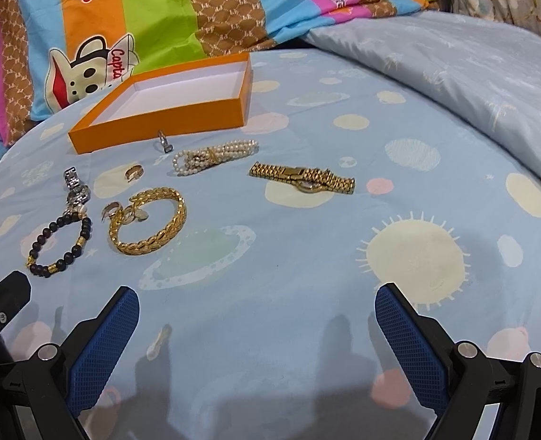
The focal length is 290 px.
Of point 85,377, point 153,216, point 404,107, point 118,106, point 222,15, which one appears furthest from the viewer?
point 222,15

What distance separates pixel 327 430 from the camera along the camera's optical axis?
98 millimetres

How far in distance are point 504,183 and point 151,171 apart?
0.300m

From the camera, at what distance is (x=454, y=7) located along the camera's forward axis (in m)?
0.704

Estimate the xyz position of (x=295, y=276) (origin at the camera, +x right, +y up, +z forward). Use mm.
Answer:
(13, -30, 154)

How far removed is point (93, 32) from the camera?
0.420 meters

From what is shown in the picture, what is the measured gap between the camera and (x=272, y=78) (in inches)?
14.90

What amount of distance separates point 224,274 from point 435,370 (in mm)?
119

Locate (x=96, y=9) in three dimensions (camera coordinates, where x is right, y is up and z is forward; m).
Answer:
(-0.353, 0.428, 0.405)

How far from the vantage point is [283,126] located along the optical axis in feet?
0.881

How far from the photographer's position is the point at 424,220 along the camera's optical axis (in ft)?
0.551

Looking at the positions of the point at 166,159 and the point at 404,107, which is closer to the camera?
the point at 166,159

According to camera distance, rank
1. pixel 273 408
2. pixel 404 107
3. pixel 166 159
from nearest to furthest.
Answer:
pixel 273 408, pixel 166 159, pixel 404 107

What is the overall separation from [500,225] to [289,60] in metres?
0.413

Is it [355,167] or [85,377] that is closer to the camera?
[85,377]

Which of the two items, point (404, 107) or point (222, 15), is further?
point (222, 15)

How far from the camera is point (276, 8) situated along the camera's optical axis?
484 millimetres

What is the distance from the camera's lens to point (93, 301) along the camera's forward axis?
0.152 m

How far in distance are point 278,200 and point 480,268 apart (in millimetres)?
137

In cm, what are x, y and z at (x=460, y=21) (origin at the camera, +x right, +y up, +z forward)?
(56.4, 56.7, 57.4)

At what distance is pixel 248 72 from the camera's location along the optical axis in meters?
0.337

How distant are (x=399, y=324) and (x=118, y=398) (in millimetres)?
130

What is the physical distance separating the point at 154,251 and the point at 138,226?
0.101 feet
